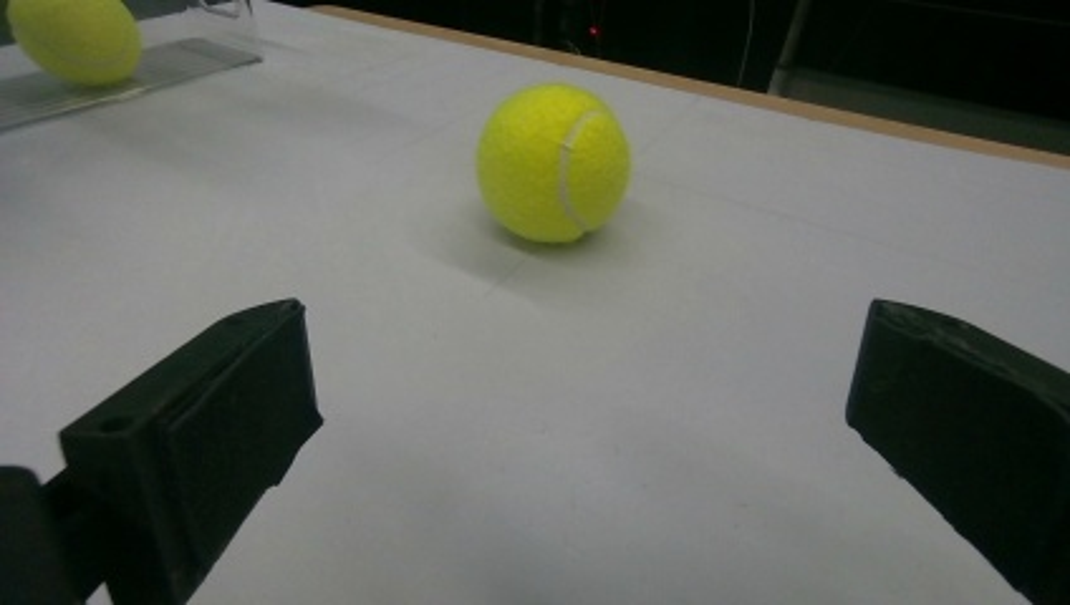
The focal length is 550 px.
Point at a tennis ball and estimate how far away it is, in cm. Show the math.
Position in the image: (551, 157)
Edge pixels: (553, 84), (553, 240)
Apparent size = 240 - 84 = 156 px
Actual size ≈ 6.2 cm
Distance = focal length · actual size / apparent size = 550 · 6.2 / 156 = 21.9 cm
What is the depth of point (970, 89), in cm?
124.0
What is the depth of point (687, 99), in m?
0.396
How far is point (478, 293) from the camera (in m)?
0.222
